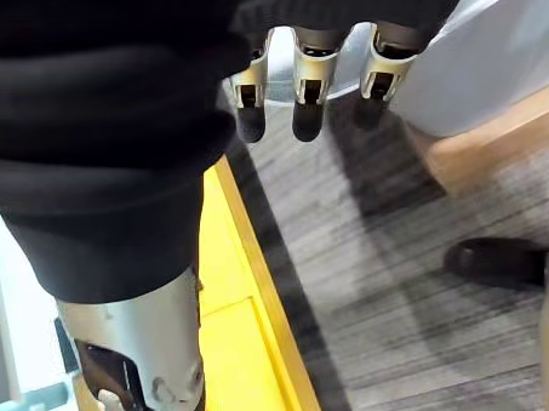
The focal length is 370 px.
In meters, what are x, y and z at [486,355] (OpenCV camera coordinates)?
(0.298, 0.212, 0.529)

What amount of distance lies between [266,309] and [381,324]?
23.2 centimetres

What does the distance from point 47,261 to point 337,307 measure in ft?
2.01

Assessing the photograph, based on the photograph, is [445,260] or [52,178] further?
[445,260]

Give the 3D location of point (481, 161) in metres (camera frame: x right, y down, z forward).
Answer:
(0.237, -0.050, 0.440)

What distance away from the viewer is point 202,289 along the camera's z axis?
50.2cm

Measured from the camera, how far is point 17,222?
62mm

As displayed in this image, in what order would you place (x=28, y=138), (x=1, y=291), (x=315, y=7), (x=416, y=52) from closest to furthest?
1. (x=28, y=138)
2. (x=315, y=7)
3. (x=416, y=52)
4. (x=1, y=291)

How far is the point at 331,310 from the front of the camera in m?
0.64

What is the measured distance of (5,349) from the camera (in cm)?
87.4

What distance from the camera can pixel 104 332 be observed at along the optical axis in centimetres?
8.1

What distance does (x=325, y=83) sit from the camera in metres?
0.15

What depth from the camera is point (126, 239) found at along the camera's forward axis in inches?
2.63

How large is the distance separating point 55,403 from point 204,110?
115.7 centimetres

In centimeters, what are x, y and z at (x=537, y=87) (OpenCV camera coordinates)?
(24.7, -11.1, 36.6)

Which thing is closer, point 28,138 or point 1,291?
point 28,138

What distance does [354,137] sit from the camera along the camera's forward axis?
653 millimetres

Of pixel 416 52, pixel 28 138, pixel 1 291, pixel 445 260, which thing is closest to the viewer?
pixel 28 138

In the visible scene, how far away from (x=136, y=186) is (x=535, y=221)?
23.18 inches

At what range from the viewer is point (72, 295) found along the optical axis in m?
0.07

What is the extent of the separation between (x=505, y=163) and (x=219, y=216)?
38.4cm

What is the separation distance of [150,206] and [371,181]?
59.5cm

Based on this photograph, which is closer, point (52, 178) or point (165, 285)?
point (52, 178)
